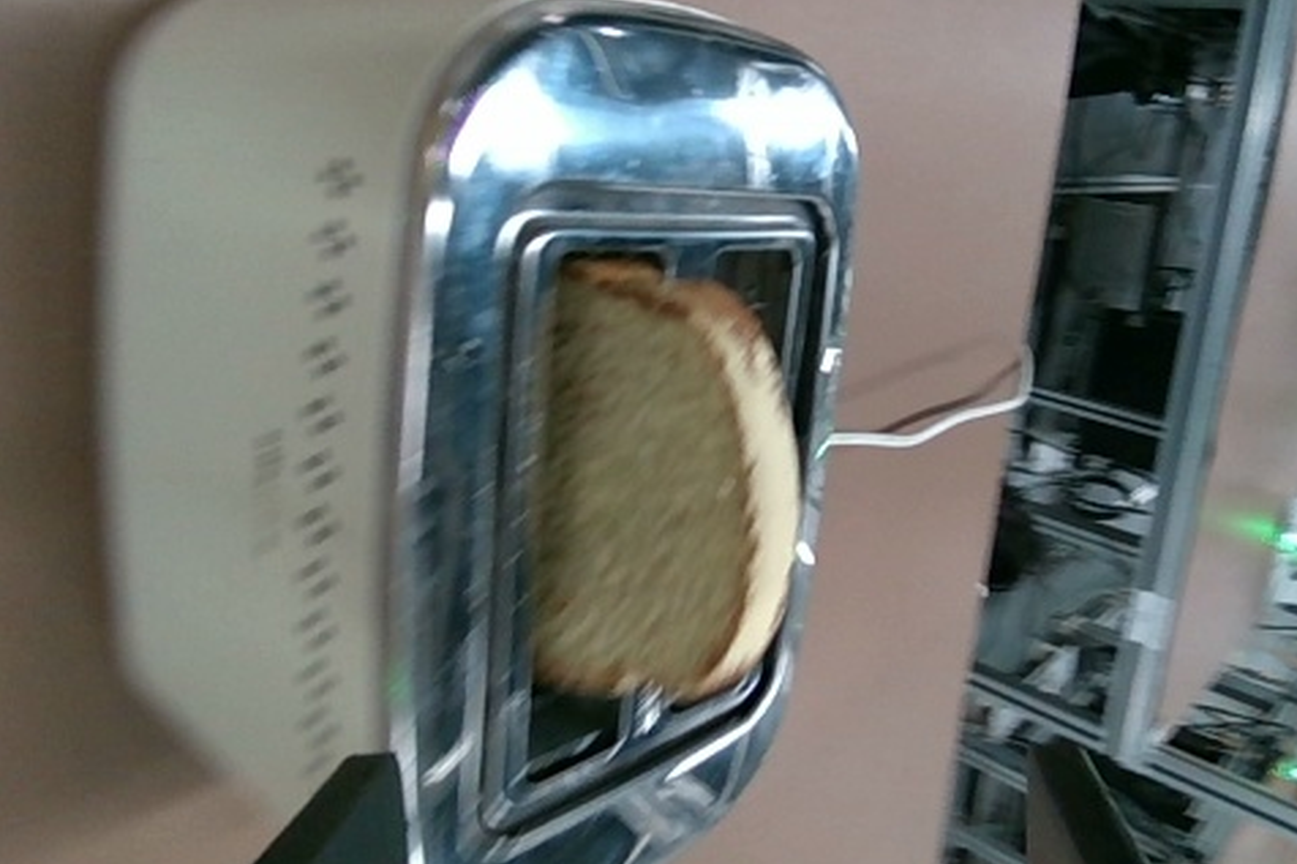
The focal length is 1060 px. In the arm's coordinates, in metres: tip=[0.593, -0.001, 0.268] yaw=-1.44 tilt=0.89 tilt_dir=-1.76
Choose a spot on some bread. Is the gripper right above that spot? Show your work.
Bread: pixel (668, 461)
Going straight down, the gripper lands at: (341, 536)
Error right in the image ≈ 0.058 m
Error up in the image ≈ 0.011 m
Image right, in the arm's axes = (cos(yaw), sin(yaw)) = (cos(-1.44), sin(-1.44)) = (0.130, -0.991)
Image up, in the arm's axes = (-sin(yaw), cos(yaw)) = (0.991, 0.130)
Move = error right · image right + error up · image up = 0.058 · (0.130, -0.991) + 0.011 · (0.991, 0.130) = (0.018, -0.056) m
New position = tip + move = (0.593, -0.001) + (0.018, -0.056) = (0.611, -0.057) m
Length of the move = √(0.018² + (-0.056)²) = 0.059 m
Lined up (within 0.02 m)? 0.059 ≥ 0.02, so no
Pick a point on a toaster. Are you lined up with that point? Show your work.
Toaster: pixel (355, 181)
Going straight down, the gripper lands at: (341, 536)
Error right in the image ≈ 0.017 m
Error up in the image ≈ 0.076 m
Image right, in the arm's axes = (cos(yaw), sin(yaw)) = (cos(-1.44), sin(-1.44)) = (0.130, -0.991)
Image up, in the arm's axes = (-sin(yaw), cos(yaw)) = (0.991, 0.130)
Move = error right · image right + error up · image up = 0.017 · (0.130, -0.991) + 0.076 · (0.991, 0.130) = (0.078, -0.007) m
New position = tip + move = (0.593, -0.001) + (0.078, -0.007) = (0.671, -0.008) m
Length of the move = √(0.078² + (-0.007)²) = 0.078 m
Lined up (within 0.02 m)? 0.078 ≥ 0.02, so no
